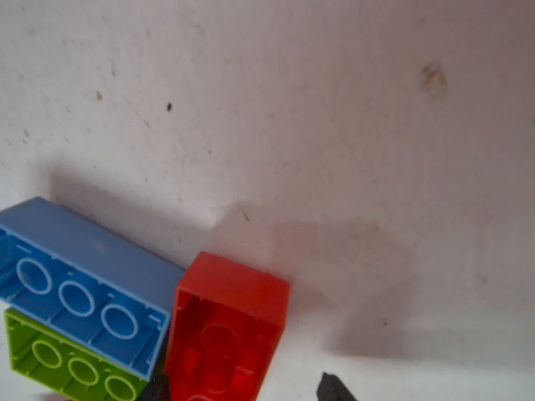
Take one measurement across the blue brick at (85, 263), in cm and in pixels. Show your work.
Physical size ≈ 3.7 cm
Edges: (52, 328), (104, 228)
Size in the image = √((104 − 52)² + (328 − 228)²) = 113 px
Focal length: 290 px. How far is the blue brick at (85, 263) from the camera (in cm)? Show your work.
Depth = focal length × physical size ÷ size in the image = 290 × 3.7 ÷ 113 = 9.5 cm
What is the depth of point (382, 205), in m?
0.083
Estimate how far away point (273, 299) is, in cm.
8.6
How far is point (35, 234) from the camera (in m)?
0.091
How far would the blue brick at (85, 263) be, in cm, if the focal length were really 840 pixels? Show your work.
Depth = focal length × physical size ÷ size in the image = 840 × 3.7 ÷ 113 = 27.5 cm
